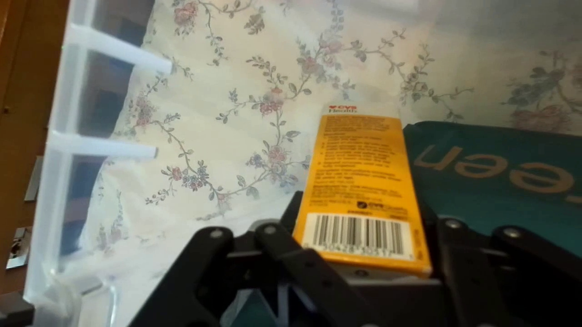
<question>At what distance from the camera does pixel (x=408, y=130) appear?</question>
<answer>Its depth is about 248 mm.</answer>
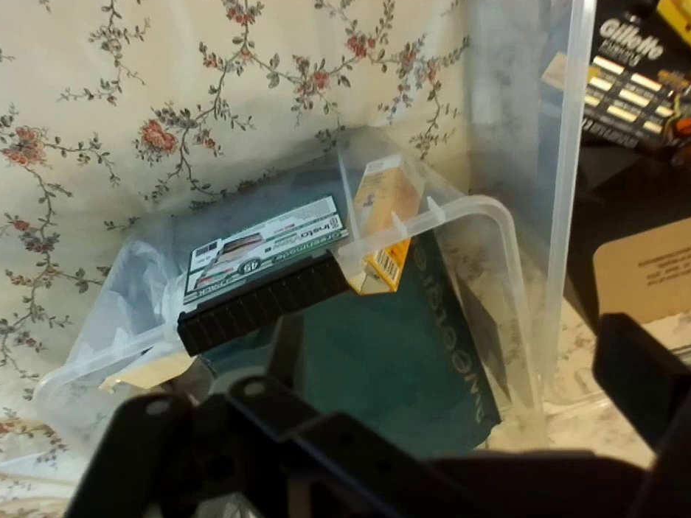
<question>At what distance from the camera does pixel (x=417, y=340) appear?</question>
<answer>Its depth is about 554 mm.</answer>
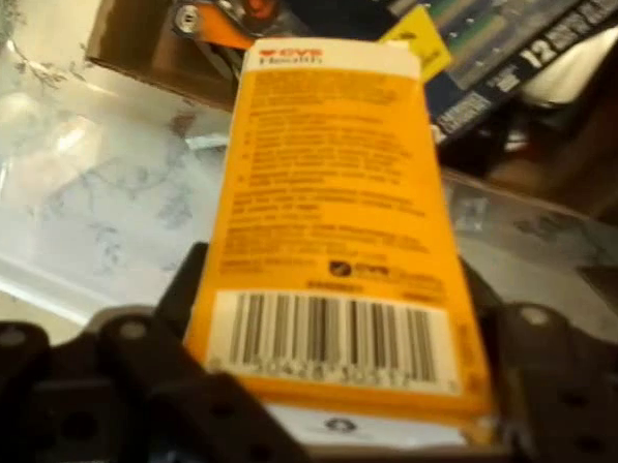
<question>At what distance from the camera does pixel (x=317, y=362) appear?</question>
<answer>Its depth is about 126 mm.</answer>
